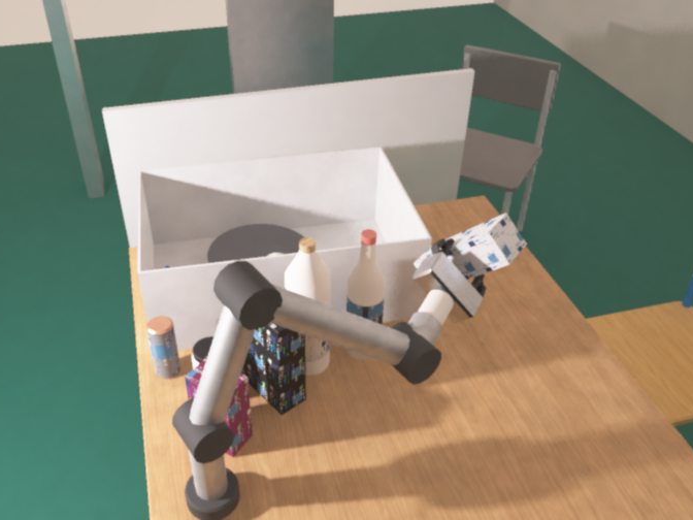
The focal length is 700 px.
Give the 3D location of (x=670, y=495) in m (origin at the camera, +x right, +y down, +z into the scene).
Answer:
(0.568, 0.413, 1.261)

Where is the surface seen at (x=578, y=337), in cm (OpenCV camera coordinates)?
(50.8, 17.1, 157.1)

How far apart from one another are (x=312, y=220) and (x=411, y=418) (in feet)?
2.214

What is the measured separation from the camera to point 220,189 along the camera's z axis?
1.744 metres

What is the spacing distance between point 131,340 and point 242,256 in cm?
131.7

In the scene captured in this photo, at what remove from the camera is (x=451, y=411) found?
1396 mm

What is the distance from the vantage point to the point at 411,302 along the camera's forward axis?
157.7 cm

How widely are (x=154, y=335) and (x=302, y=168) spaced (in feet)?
2.008

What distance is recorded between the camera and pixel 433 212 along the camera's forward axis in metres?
1.950

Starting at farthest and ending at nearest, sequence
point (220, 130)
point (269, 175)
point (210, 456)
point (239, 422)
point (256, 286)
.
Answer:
point (220, 130)
point (269, 175)
point (239, 422)
point (210, 456)
point (256, 286)

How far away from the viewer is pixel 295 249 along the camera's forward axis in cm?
174.1

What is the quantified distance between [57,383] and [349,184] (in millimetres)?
1523

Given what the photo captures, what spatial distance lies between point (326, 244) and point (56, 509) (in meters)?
1.277

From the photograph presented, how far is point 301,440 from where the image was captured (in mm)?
1328

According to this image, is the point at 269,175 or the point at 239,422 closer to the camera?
the point at 239,422

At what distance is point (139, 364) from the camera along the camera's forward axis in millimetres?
1468

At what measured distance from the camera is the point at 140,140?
1.821m

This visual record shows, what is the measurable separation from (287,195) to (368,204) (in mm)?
225

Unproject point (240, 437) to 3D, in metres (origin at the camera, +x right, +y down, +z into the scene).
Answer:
(-0.195, 0.328, 1.292)

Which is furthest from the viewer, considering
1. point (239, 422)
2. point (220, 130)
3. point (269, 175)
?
point (220, 130)

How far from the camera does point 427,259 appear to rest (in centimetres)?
125.7

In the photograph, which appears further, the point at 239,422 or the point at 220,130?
the point at 220,130
